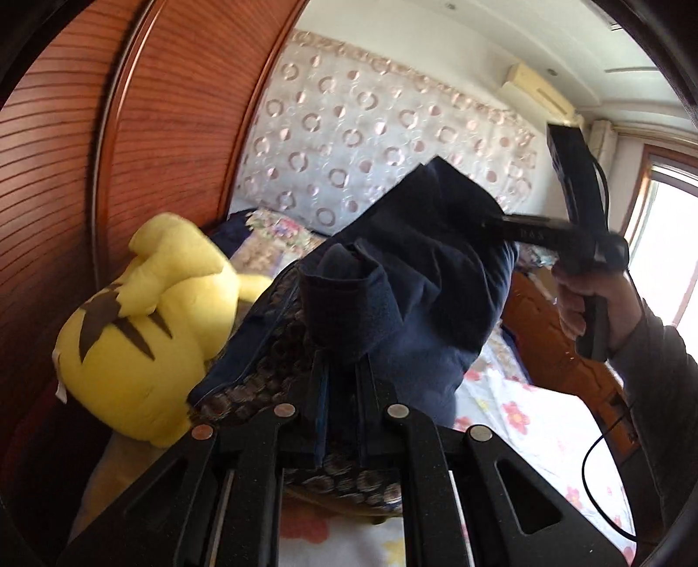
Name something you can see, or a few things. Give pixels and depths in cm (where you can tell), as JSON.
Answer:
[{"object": "flower-print sheet", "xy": [523, 415], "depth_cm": 26.9}, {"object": "cable", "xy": [583, 473]}, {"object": "small navy fleece garment", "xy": [414, 279]}, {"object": "dark circle-patterned pillow", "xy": [278, 350]}, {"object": "yellow plush toy", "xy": [143, 322], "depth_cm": 26.8}]

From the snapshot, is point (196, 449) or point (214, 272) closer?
point (196, 449)

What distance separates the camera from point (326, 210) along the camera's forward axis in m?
1.852

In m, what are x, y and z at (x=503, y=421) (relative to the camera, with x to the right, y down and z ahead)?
(0.187, 0.147, 0.248)

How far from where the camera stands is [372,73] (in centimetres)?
137.7

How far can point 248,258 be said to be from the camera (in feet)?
2.493

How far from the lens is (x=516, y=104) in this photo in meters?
1.305

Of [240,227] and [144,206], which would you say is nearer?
[144,206]

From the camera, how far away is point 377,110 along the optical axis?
151.2 centimetres

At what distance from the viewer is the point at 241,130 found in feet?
2.724

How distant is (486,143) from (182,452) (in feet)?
7.103

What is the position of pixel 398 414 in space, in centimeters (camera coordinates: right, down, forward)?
(1.6, 3.5, 7.2)

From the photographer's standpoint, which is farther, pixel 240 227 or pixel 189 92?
pixel 240 227

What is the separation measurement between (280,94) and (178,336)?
1865mm

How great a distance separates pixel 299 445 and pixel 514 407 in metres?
0.333

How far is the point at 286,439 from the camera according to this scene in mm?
67

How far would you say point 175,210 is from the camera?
0.663 meters

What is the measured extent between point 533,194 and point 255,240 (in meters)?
2.098
